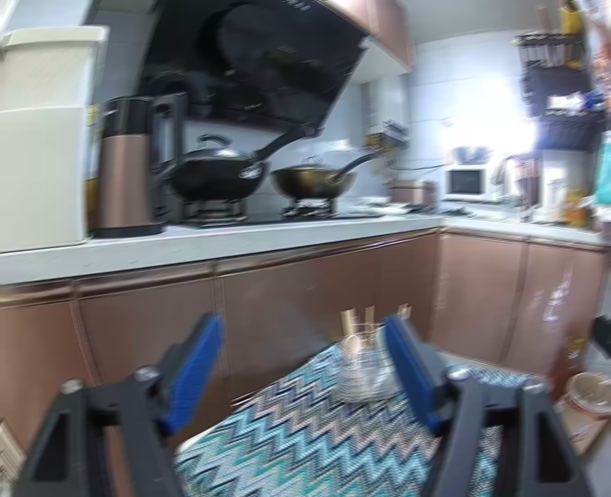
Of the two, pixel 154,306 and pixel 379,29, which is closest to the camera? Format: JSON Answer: {"value": "pixel 154,306"}
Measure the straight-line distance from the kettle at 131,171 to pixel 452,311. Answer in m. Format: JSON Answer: {"value_m": 1.452}
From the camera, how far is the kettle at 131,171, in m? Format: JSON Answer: {"value_m": 0.413}
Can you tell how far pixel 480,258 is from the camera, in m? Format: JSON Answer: {"value_m": 1.160}
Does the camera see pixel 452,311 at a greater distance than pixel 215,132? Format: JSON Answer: {"value": true}
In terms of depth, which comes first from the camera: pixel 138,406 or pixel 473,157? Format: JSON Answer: {"value": "pixel 138,406"}
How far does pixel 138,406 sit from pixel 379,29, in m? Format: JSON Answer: {"value_m": 1.544}
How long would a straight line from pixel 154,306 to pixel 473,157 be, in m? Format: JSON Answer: {"value_m": 1.899}
